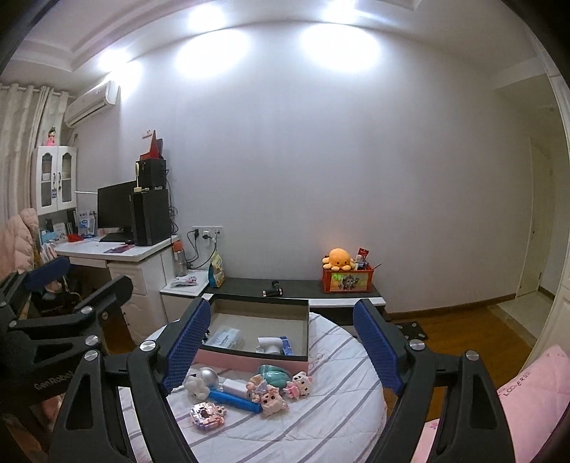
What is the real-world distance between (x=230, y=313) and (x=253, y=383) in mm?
314

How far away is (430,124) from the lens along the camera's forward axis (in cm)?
125.6

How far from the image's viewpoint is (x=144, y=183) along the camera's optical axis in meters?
1.23

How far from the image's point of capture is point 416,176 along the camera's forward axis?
1376 millimetres

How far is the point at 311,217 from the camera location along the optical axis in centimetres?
150.6

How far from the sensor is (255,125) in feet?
4.50

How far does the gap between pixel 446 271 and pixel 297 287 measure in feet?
4.49

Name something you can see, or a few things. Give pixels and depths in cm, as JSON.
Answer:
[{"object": "round striped table", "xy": [341, 377], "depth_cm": 37.4}, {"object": "teal case", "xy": [273, 373], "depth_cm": 35.2}, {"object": "pink block toy", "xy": [206, 415], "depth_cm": 26.6}, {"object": "blue handle", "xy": [232, 395], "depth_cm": 31.7}]

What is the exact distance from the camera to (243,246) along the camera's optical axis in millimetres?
1585

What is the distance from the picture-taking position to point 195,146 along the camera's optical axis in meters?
1.43

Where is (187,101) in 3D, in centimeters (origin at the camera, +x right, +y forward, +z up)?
(-72.8, 134.1, 111.6)

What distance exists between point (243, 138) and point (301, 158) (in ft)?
1.42

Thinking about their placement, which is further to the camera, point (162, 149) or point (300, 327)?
point (162, 149)

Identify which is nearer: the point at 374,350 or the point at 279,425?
the point at 374,350

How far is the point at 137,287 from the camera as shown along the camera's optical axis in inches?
44.61

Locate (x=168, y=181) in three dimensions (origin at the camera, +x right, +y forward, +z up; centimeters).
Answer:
(-87.0, 150.1, 49.1)

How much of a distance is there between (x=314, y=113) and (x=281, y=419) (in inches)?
63.62

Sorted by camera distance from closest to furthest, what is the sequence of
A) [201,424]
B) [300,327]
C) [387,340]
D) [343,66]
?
[387,340], [201,424], [300,327], [343,66]
